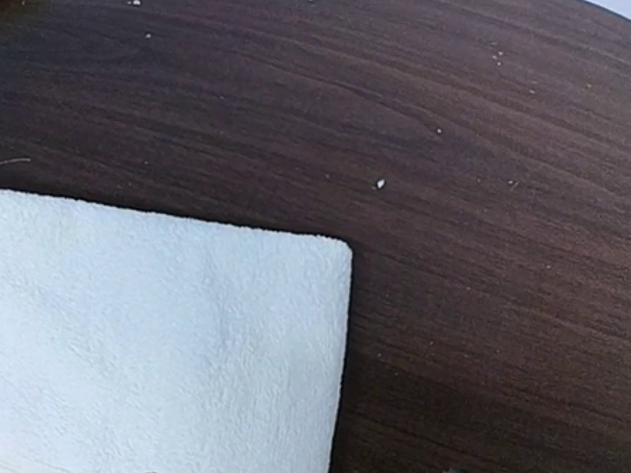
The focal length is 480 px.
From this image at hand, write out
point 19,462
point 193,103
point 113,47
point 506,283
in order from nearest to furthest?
point 19,462 → point 506,283 → point 193,103 → point 113,47

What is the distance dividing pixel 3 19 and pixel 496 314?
44.2 cm

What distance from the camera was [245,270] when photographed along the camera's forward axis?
0.190 meters

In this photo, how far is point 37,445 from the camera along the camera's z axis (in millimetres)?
158

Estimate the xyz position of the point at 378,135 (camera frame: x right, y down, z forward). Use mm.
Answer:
(34, -55, 256)

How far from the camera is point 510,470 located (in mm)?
168

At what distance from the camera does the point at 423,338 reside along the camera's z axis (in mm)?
198

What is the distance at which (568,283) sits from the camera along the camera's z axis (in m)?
0.212

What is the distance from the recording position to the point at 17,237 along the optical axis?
0.592 ft

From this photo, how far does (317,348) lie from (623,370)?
0.148 m

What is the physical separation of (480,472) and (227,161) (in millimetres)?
191

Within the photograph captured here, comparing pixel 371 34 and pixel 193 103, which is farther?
pixel 371 34

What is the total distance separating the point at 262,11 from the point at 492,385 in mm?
283

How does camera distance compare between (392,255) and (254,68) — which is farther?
(254,68)

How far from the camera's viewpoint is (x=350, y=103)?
26.9 centimetres

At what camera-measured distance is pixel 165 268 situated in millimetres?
186

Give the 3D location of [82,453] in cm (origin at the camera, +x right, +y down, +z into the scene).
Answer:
(-9.1, 8.5, 15.8)

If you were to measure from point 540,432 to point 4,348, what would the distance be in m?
0.231

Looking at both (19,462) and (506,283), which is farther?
(506,283)

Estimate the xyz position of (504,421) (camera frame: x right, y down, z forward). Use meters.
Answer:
(0.080, 0.077, 0.179)

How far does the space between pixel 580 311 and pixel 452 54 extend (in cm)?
18.7

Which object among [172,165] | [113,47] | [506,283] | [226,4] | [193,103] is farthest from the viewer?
[226,4]

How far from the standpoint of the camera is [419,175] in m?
0.243
